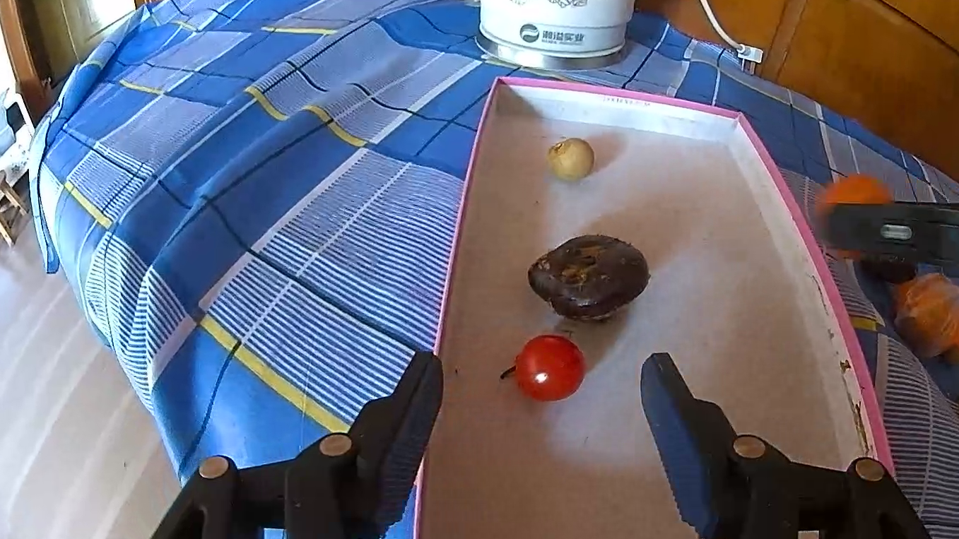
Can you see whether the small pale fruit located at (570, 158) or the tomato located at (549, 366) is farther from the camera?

the small pale fruit

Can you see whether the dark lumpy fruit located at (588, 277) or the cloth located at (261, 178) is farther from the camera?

the cloth

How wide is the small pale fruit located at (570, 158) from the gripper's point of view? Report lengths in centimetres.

~2.7 cm

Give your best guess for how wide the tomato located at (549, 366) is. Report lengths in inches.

~1.0 in

